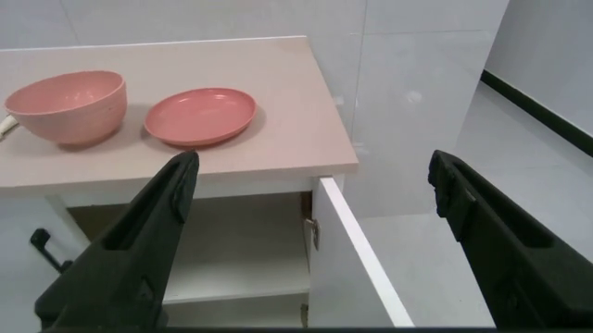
### Is distance camera to pixel column 499, row 63 smaller than 30 in? (Y/N)
N

### What depth does the camera see the open cabinet at column 240, row 259 at? Reply in plain English.
About 26.9 in.

### Which object has the greater depth, the plate at column 200, row 117 or pixel column 329, row 160? Reply in plain English.
I think the plate at column 200, row 117.

